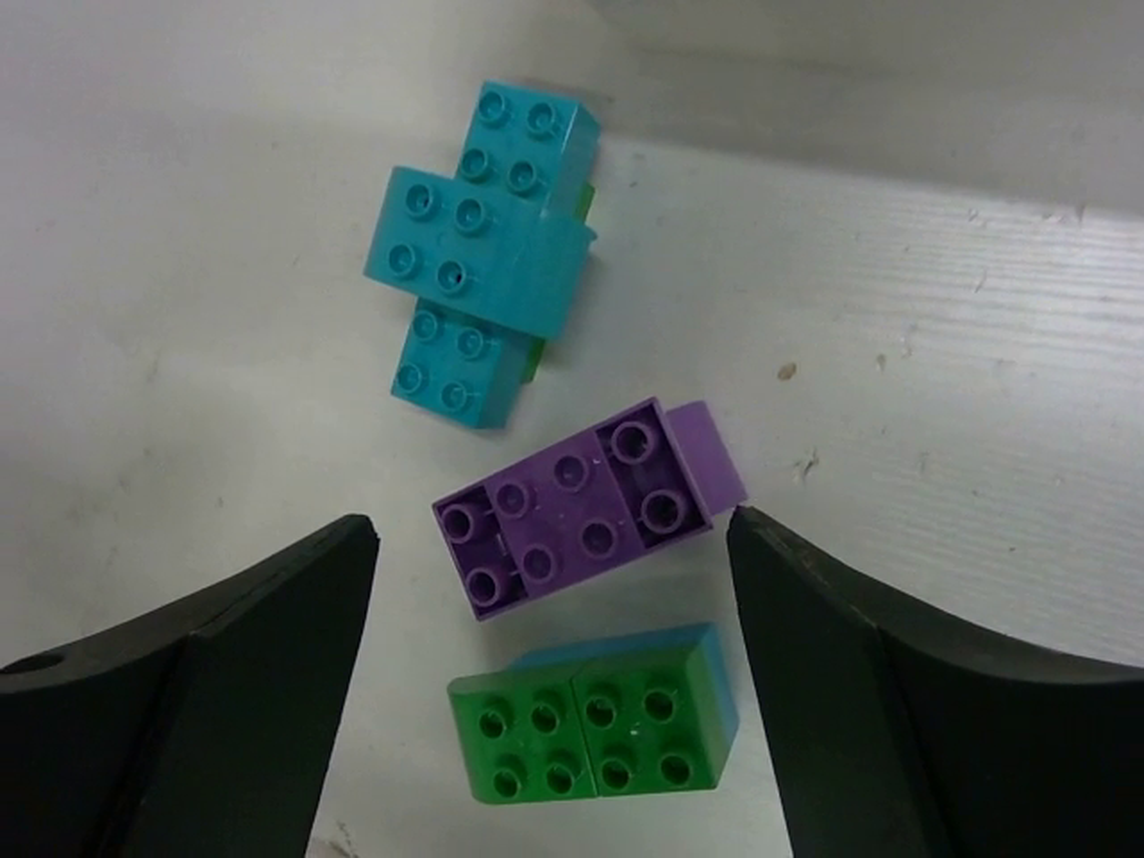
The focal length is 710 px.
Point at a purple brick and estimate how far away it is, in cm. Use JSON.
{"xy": [572, 510], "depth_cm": 16.2}
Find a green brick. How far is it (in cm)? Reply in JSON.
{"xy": [590, 723], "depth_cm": 17.8}
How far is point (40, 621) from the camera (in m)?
0.32
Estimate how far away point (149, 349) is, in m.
0.29
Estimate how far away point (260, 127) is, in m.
0.26
